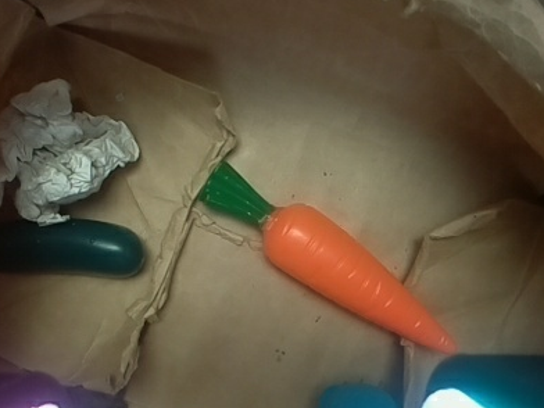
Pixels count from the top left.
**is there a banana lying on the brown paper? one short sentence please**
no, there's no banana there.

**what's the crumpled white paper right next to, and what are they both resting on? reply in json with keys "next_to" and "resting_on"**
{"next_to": "dark green rounded object", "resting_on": "brown paper"}

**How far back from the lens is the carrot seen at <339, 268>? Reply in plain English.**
Seen from the camera, the carrot seen at <339, 268> lies at a depth of 18.4 centimetres.

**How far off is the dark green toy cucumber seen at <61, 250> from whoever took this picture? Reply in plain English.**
The range from the camera to the dark green toy cucumber seen at <61, 250> is 17.5 centimetres.

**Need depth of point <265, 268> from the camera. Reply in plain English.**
Relative to the camera, point <265, 268> sits at a depth of 20.2 centimetres.

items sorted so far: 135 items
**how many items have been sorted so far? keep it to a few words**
135 items

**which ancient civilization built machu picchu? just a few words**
the inca

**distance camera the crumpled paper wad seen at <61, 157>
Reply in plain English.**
The z-distance from the camera to the crumpled paper wad seen at <61, 157> is 17.5 centimetres.

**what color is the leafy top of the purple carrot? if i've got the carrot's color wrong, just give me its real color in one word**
orange

